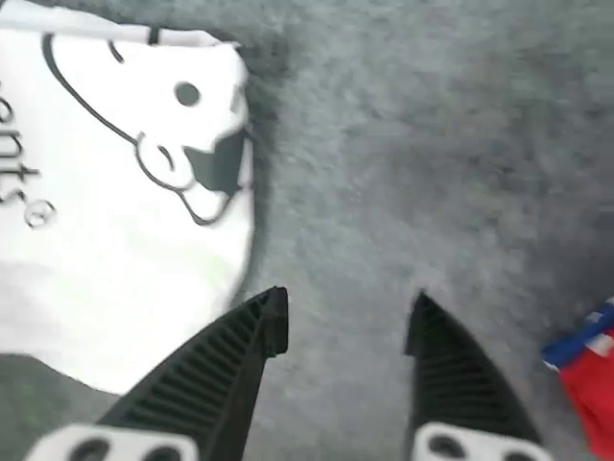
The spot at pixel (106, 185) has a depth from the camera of 19.7 cm.
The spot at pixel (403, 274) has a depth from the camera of 20.8 cm.
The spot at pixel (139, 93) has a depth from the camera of 18.6 cm.
